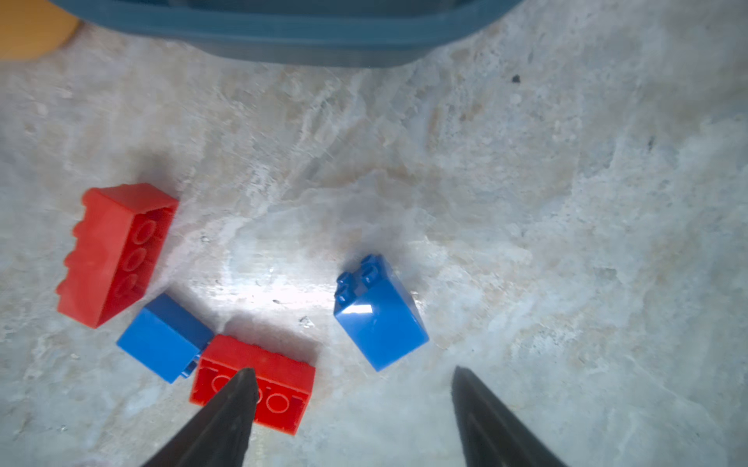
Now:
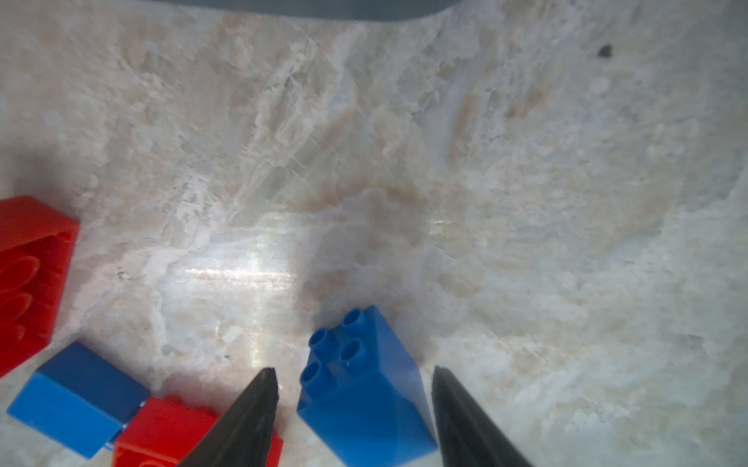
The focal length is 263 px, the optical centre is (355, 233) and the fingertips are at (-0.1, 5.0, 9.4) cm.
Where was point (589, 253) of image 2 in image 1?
[526, 209]
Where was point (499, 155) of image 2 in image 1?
[458, 144]
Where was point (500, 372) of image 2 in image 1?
[475, 304]
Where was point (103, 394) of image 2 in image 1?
[185, 329]
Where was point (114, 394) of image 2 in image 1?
[193, 330]
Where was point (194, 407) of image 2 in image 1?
[248, 344]
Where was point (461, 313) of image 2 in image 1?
[442, 258]
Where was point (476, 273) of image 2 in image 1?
[451, 226]
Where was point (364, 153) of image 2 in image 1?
[371, 146]
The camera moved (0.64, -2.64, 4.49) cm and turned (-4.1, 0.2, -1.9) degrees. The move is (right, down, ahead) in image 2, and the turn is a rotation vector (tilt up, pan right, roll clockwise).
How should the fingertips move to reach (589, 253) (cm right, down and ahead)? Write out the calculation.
In image 1: (526, 209)
Lens distortion: small
Without the rotation = (526, 209) rotated by (4.1, -0.2, 1.9) degrees = (527, 196)
Parallax in x = 527 − 589 = -62 px
Pixels from centre = 527 − 355 = 172 px
Depth = (focal length × move right − pixels from centre × move ahead) / parallax = (263 × 0.64 − 172 × 4.49) / (-62) = (168.32 − 772.28) / (-62) = -603.96 / (-62) = 9.7 cm
Right of the camera = (x − centre x) × depth / focal length = (589 − 355) × 9.7 / 263 = 8.6 cm
Down from the camera = (y − centre y) × depth / focal length = (253 − 233) × 9.7 / 263 = 0.7 cm
Offset = (right, down, depth) − fingertips = (8.6, 0.7, 9.7) − (-0.1, 5.0, 9.4) = (8.7, -4.3, 0.3) cm
Between the fingers? no
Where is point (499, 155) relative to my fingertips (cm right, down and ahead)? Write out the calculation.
In image 1: (458, 144)
Lens distortion: small
Without the rotation = (458, 144) rotated by (4.1, -0.2, 1.9) degrees = (463, 126)
Parallax in x = 463 − 499 = -36 px
Pixels from centre = 463 − 355 = 108 px
Depth = (focal length × move right − pixels from centre × move ahead) / parallax = (263 × 0.64 − 108 × 4.49) / (-36) = (168.32 − 484.92) / (-36) = -316.6 / (-36) = 8.8 cm
Right of the camera = (x − centre x) × depth / focal length = (499 − 355) × 8.8 / 263 = 4.8 cm
Down from the camera = (y − centre y) × depth / focal length = (155 − 233) × 8.8 / 263 = -2.6 cm
Offset = (right, down, depth) − fingertips = (4.8, -2.6, 8.8) − (-0.1, 5.0, 9.4) = (4.9, -7.6, -0.6) cm
Between the fingers? no
